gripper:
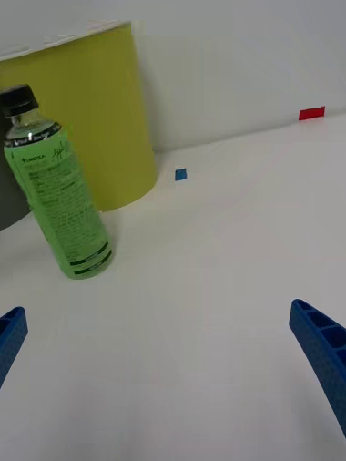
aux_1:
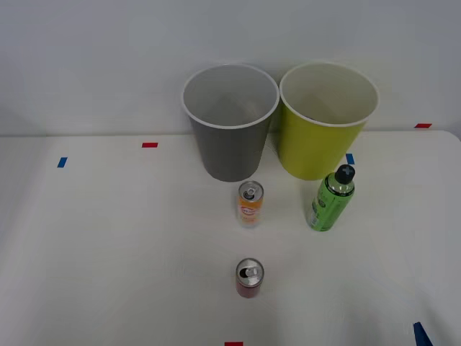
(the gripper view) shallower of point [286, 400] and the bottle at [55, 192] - point [286, 400]
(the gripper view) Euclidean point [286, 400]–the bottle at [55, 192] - 25.7 centimetres
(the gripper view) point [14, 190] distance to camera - 54.6 centimetres
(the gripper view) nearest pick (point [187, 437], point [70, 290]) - point [187, 437]
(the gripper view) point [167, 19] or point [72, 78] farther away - point [167, 19]
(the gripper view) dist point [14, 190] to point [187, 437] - 44.5 centimetres
